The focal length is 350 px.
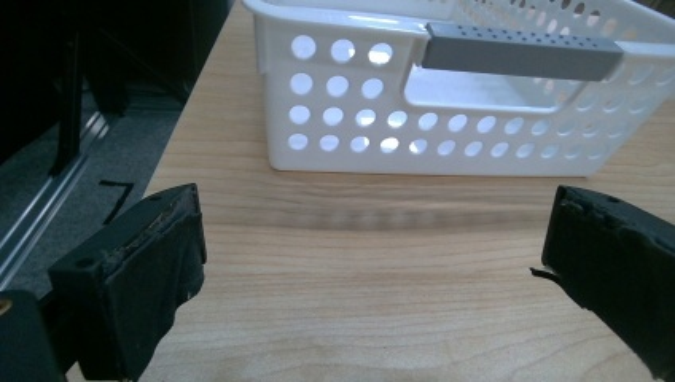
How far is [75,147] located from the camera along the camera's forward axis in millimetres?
1005

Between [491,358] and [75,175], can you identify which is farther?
[75,175]

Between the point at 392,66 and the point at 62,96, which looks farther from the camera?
the point at 62,96

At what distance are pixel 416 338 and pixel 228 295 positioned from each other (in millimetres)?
73

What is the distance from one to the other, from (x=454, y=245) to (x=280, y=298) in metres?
0.084

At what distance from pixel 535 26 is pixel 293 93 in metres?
0.222

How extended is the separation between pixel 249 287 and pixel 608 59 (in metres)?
0.168

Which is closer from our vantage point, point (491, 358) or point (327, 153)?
point (491, 358)

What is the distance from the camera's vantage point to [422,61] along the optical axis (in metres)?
0.133

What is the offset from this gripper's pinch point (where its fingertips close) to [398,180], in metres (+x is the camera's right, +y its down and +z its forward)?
(0.024, -0.008, 0.079)

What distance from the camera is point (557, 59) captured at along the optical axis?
133mm

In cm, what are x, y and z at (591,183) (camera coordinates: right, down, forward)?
(15.4, -0.5, 20.8)

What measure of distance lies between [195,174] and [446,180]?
0.136 metres

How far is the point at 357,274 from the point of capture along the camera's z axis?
0.480 ft

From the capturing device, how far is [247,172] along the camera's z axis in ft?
0.596

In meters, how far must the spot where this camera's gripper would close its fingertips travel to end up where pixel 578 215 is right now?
0.056

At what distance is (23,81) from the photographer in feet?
2.738

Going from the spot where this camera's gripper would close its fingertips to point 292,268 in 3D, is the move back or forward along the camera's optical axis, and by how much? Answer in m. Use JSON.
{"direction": "forward", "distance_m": 0.033}

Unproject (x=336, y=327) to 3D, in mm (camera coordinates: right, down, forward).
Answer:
(0, 51, 129)

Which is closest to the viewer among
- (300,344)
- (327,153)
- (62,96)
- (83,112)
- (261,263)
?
(300,344)

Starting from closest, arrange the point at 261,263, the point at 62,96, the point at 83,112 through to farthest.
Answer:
the point at 261,263 < the point at 62,96 < the point at 83,112

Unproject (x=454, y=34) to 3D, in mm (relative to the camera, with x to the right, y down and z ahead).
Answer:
(43, -58, 126)

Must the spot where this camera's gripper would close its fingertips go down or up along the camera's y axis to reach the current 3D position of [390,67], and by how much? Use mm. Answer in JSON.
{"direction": "up", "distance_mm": 53}

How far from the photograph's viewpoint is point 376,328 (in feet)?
0.429

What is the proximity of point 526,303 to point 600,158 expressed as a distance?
10.9 cm

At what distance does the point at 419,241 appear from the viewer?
162 mm

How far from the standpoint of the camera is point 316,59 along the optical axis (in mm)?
138
